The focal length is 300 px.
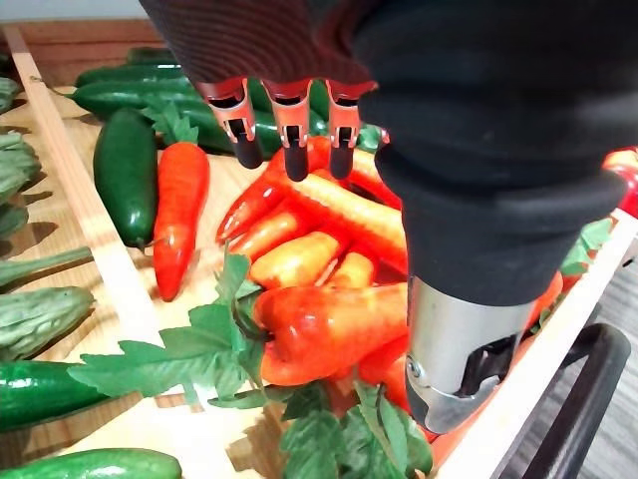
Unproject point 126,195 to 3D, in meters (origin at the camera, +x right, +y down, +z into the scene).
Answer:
(-0.168, -0.045, 0.252)

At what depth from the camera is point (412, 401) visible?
95 millimetres

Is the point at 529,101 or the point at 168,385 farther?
the point at 168,385

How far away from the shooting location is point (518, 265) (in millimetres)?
64

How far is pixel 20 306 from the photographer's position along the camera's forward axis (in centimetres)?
18.8

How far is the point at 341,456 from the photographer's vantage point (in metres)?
0.145

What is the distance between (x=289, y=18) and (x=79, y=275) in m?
0.277

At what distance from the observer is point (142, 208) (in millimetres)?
250

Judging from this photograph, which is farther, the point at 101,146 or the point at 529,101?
the point at 101,146

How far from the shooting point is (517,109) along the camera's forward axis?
0.145 ft

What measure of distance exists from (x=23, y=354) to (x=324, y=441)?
0.640 ft

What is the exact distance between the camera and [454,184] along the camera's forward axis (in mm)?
58

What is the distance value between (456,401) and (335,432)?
8.4 centimetres

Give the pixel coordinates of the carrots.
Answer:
[330, 320]

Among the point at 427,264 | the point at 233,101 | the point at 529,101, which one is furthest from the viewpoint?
the point at 233,101

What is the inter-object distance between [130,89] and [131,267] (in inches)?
10.07

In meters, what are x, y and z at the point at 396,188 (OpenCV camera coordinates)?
(0.015, -0.013, 0.066)

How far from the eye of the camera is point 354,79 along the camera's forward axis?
0.086 meters
